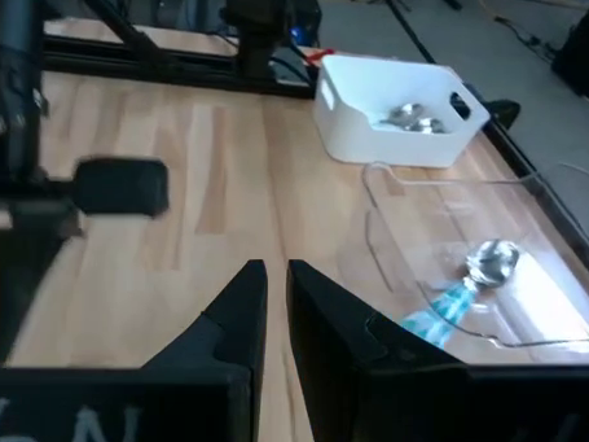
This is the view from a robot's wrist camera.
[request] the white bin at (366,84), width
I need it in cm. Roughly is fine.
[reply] 22 centimeters
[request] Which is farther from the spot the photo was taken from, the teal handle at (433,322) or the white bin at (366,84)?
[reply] the white bin
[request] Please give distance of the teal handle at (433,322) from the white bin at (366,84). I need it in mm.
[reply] 368 millimeters
